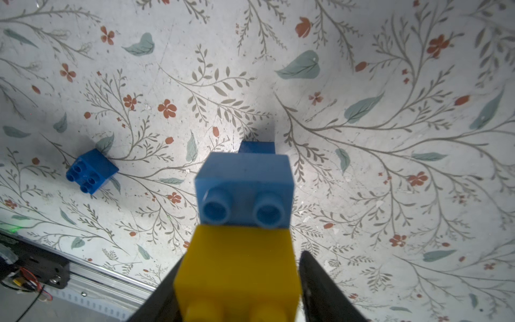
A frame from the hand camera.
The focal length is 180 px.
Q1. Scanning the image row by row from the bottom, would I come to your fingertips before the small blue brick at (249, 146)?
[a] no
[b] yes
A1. b

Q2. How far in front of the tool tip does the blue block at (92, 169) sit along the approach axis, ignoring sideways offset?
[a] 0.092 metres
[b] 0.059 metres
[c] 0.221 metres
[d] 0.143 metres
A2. a

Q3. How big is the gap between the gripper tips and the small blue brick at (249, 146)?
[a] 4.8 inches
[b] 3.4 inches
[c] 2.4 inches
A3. b

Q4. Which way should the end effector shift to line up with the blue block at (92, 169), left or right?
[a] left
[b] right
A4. a

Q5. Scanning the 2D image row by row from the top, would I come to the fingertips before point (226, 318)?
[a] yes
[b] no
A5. a

